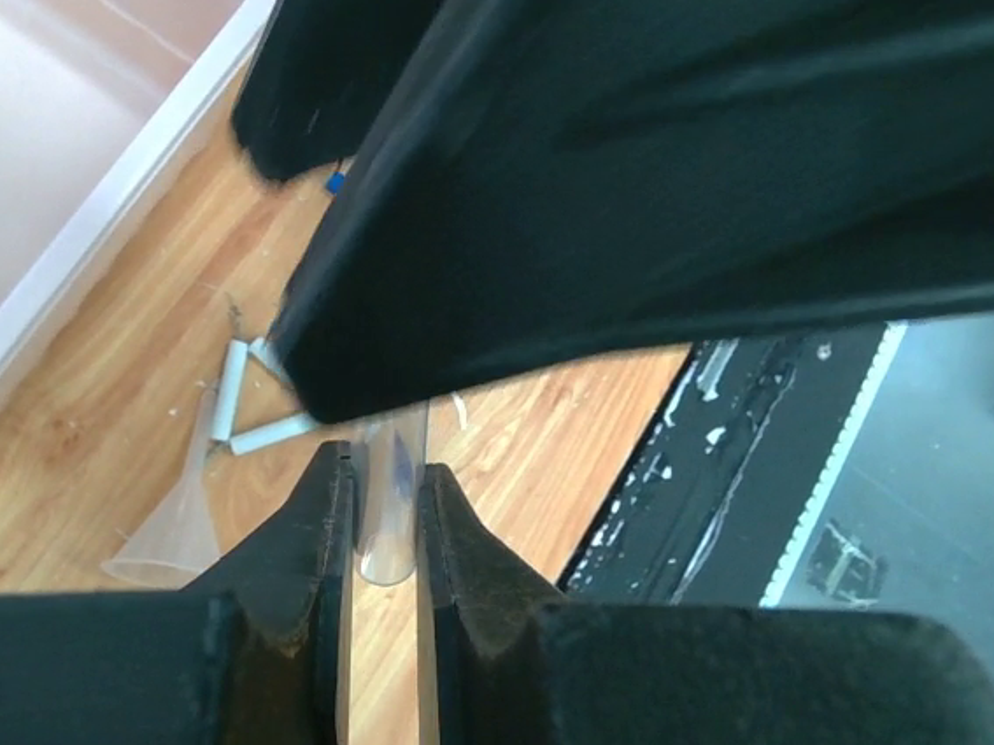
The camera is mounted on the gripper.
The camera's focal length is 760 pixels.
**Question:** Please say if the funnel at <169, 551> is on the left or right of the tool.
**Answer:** The lateral correction needed for the funnel at <169, 551> is to the left.

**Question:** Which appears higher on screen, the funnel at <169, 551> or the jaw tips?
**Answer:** The jaw tips are higher in the frame.

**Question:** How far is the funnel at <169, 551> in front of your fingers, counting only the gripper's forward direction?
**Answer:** Along where the gripper points, the separation between its tips and the funnel at <169, 551> is 8.7 cm.

